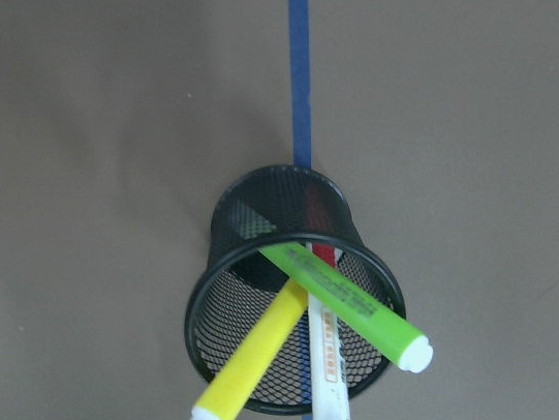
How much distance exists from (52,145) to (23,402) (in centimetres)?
18.6

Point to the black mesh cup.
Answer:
(194,318)

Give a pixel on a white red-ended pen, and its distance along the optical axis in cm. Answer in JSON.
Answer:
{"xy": [331, 380], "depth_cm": 19.3}

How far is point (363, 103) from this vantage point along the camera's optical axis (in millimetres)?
255

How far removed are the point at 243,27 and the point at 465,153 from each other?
138 mm

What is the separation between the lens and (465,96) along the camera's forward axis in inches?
10.10

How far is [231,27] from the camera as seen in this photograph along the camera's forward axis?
237mm

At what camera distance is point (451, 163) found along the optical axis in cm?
27.1

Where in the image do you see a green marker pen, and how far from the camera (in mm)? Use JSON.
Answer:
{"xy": [347, 303], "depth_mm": 190}

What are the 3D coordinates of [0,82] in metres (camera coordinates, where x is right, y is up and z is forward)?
(-0.141, 0.065, 0.240)

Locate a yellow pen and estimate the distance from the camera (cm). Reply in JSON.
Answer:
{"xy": [254, 358], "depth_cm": 19.0}

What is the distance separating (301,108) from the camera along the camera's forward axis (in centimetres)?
25.4

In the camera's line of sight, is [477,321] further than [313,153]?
Yes

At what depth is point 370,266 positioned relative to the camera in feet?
0.611

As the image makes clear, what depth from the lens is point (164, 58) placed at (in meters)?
0.241

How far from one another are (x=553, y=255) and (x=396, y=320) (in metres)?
0.170

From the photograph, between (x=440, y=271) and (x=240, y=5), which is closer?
(x=240, y=5)

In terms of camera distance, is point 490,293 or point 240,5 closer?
point 240,5

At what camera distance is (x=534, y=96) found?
0.848 feet

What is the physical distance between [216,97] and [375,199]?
106mm

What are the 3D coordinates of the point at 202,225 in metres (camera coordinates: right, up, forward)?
(-0.045, -0.009, 0.277)
